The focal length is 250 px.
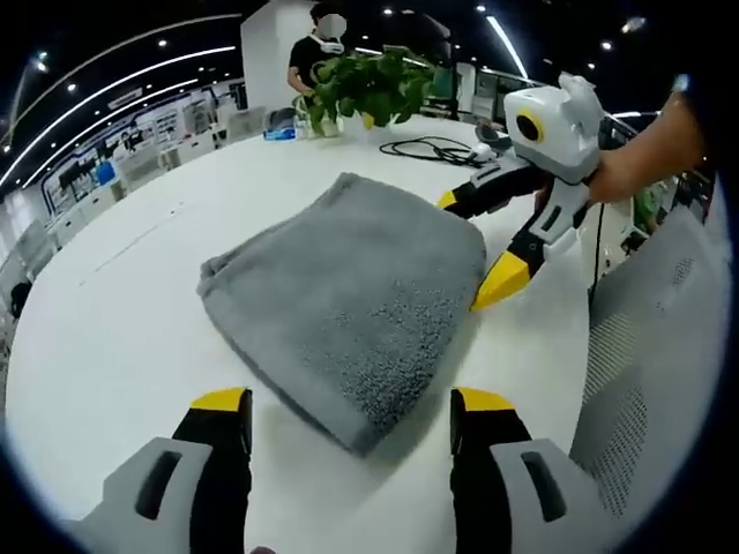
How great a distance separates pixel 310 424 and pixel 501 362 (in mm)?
129

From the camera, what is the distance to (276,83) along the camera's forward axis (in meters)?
2.096

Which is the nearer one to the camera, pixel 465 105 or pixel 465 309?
pixel 465 309

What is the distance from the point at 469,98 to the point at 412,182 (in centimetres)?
656.1

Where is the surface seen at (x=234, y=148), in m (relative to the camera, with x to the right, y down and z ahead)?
(-0.493, -0.516, 0.747)

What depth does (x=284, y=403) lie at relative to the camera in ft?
0.418

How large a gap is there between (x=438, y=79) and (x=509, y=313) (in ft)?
6.032

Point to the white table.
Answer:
(126, 289)

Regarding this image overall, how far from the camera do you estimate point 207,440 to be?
5.5cm

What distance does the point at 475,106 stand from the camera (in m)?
4.503

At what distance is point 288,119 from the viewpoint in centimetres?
67.8

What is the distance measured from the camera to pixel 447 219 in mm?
184

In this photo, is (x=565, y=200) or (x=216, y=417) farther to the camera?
(x=565, y=200)

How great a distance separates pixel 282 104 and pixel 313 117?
253.5 centimetres

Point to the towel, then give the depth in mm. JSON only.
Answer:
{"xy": [346, 277], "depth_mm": 157}

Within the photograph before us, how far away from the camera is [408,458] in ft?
0.340

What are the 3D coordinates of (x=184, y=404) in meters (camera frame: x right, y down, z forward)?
(-0.121, 0.082, 0.117)

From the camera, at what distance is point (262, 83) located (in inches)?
86.29

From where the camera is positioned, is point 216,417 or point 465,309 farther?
point 465,309
